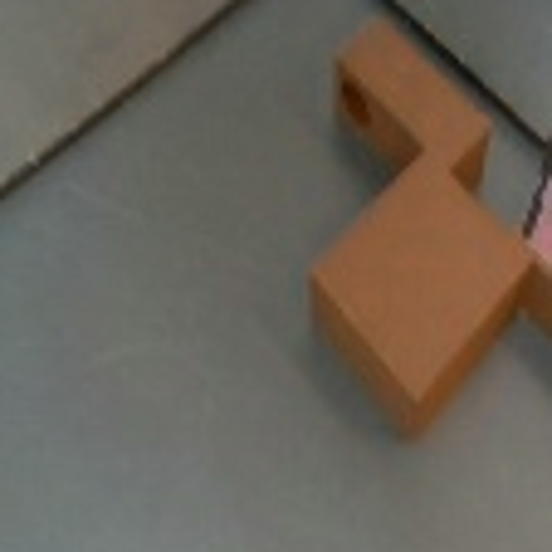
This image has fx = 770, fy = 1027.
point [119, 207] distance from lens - 367 millimetres
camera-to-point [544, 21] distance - 357 millimetres
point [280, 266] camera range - 348 millimetres
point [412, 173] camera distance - 326 millimetres
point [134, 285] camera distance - 348 millimetres
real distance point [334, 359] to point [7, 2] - 195 millimetres
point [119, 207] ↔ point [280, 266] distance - 81 millimetres
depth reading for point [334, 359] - 326 millimetres
